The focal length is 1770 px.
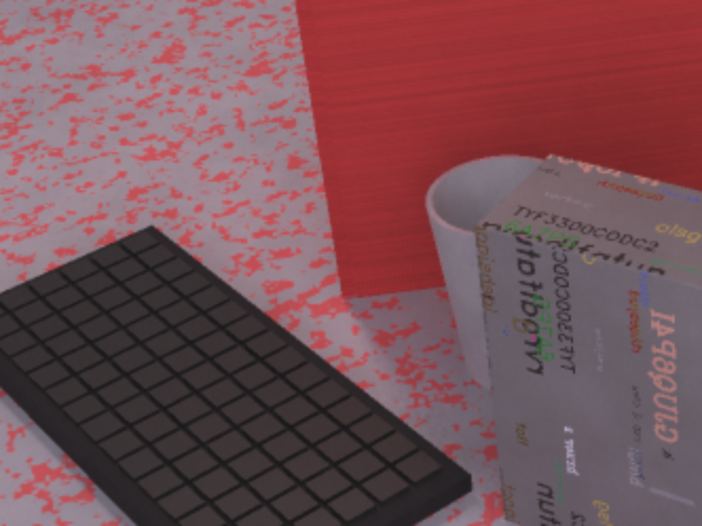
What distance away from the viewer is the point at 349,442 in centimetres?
85.3

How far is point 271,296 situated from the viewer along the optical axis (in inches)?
39.09

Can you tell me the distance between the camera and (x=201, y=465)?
2.801 ft

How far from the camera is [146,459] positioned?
0.863m

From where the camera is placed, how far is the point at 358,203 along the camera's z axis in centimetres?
94.7

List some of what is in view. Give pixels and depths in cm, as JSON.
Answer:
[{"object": "keyboard", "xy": [206, 421], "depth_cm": 88.1}]

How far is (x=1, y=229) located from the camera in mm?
1087

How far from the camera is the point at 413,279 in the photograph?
0.976 metres
